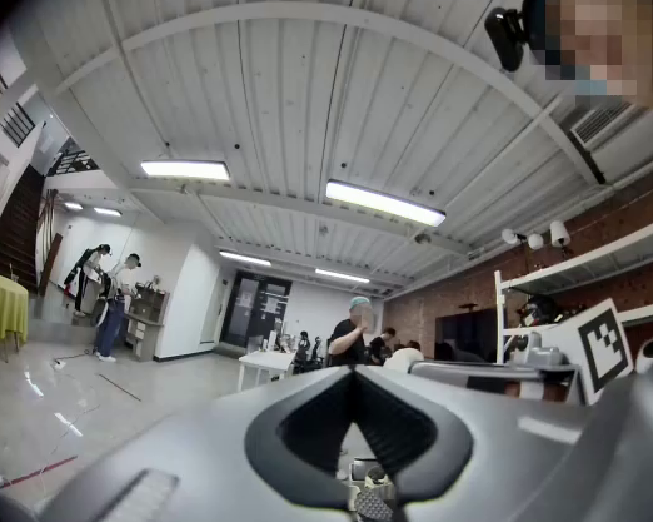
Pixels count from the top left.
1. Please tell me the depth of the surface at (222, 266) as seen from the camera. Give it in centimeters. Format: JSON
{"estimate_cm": 501.5}
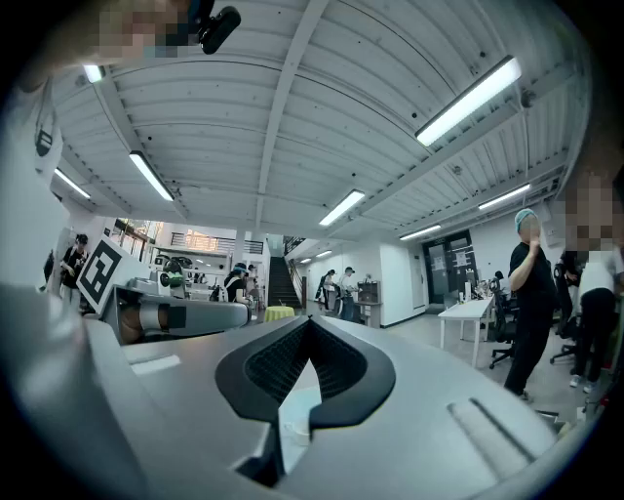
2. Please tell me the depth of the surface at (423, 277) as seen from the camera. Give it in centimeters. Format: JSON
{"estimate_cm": 459.6}
